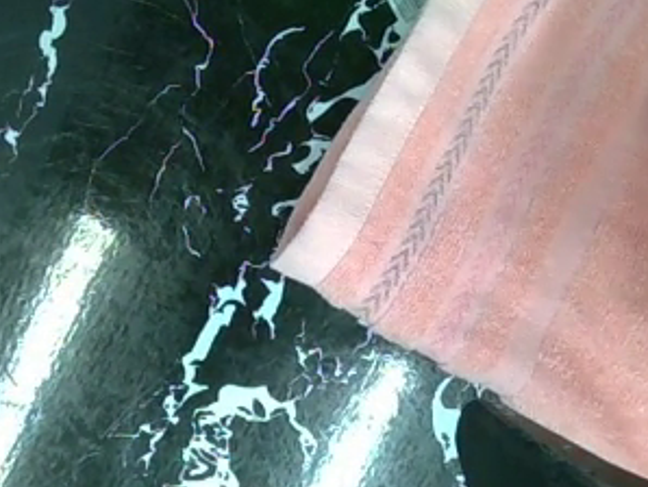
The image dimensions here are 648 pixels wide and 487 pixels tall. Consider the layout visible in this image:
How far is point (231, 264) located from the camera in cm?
31.7

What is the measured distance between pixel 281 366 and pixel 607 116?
149 millimetres

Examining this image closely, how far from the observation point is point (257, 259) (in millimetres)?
318

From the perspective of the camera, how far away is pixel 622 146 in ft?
1.057

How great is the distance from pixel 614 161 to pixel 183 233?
159mm

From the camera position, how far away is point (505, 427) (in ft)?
0.441

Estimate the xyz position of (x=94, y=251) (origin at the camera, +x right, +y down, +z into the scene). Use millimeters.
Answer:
(-86, 3, 311)

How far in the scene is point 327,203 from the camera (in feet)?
0.980

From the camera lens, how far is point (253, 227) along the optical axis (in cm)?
31.8

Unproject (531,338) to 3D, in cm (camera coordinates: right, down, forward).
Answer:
(7.5, 3.5, 31.6)

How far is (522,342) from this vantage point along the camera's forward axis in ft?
1.036

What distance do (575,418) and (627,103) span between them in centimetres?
11.6

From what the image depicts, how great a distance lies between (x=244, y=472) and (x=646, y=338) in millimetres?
156

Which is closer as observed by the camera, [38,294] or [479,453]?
[479,453]

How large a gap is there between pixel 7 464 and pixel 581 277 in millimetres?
224

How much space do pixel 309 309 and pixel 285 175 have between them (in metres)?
0.051

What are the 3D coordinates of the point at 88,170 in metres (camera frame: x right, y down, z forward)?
(-0.088, -0.027, 0.311)

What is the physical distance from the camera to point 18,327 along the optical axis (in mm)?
307

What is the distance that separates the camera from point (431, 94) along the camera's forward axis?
307 millimetres

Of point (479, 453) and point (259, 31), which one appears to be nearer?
point (479, 453)

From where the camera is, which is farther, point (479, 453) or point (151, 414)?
point (151, 414)
